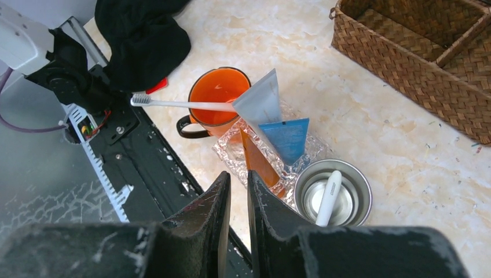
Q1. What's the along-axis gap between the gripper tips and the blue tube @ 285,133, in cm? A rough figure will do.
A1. 8 cm

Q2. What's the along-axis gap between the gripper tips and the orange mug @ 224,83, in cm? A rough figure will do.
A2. 22 cm

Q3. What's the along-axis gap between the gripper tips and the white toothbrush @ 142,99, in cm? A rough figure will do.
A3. 14 cm

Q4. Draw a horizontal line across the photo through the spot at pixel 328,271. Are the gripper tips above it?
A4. Yes

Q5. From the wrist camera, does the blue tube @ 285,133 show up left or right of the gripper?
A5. Right

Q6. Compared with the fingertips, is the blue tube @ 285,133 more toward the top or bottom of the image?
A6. Top

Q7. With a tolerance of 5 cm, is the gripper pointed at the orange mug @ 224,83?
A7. No

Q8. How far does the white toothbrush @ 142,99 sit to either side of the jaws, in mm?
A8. Left by 117 mm

